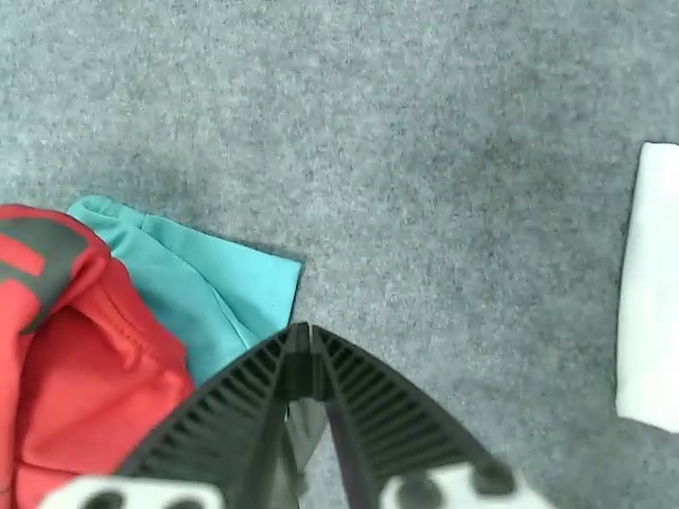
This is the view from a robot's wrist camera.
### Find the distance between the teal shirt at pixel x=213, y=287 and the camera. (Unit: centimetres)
26.1 centimetres

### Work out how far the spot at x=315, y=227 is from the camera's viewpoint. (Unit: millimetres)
272 millimetres

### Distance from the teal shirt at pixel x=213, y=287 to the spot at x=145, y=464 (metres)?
0.185 metres

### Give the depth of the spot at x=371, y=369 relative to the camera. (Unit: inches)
4.3 inches

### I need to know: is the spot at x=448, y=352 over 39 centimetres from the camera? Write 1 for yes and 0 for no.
0

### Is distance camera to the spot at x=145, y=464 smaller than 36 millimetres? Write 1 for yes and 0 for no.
0

